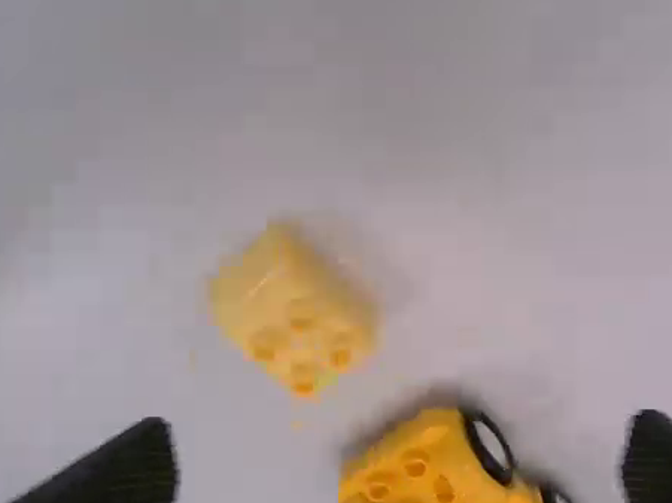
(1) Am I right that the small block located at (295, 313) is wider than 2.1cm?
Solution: Yes.
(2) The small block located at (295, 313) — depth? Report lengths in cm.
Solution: 16.6
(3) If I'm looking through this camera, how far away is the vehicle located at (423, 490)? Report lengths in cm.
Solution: 18.9
